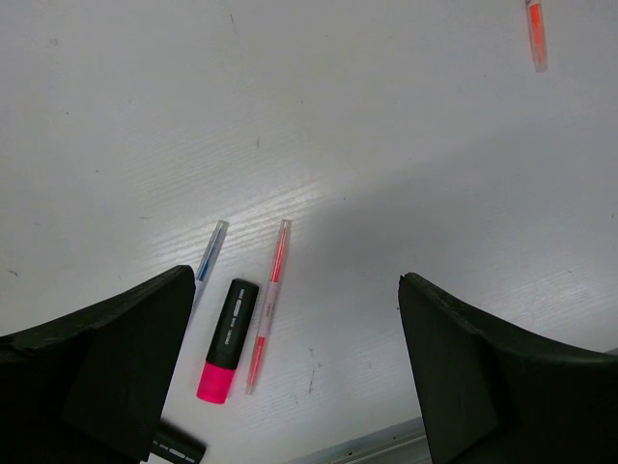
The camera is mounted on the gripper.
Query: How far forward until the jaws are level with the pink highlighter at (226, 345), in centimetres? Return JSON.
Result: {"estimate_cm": 4.7}
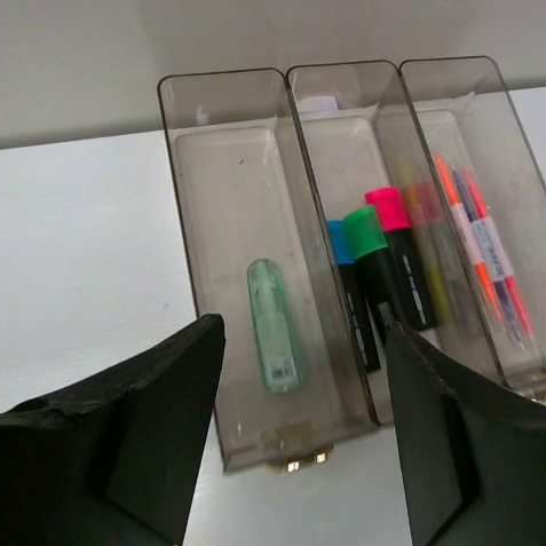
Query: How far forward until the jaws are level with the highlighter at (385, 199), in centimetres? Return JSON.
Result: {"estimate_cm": 16.4}
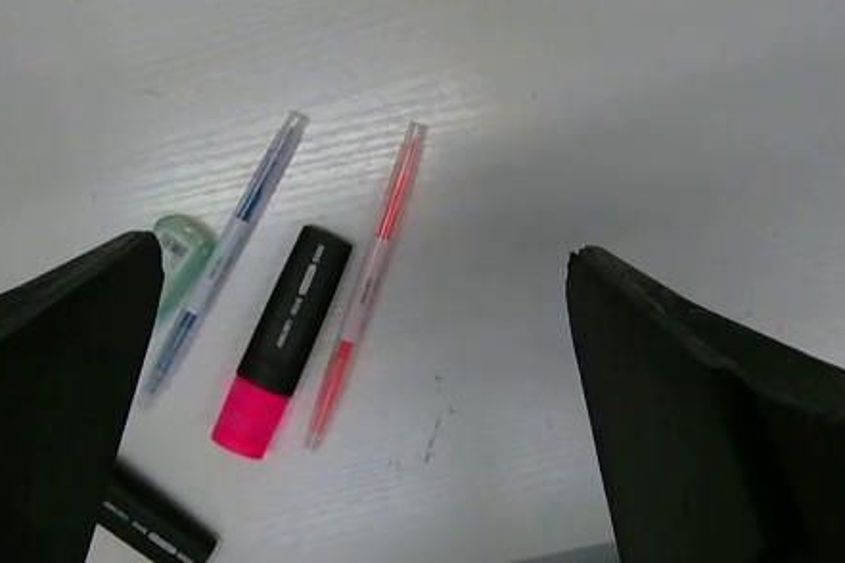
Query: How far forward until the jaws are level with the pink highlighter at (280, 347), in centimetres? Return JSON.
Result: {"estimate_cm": 6.7}
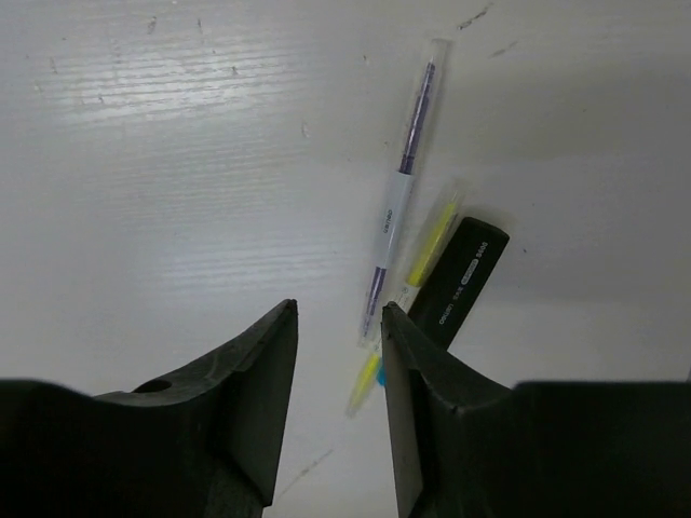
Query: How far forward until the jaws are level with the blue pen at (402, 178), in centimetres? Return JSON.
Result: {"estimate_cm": 6.8}
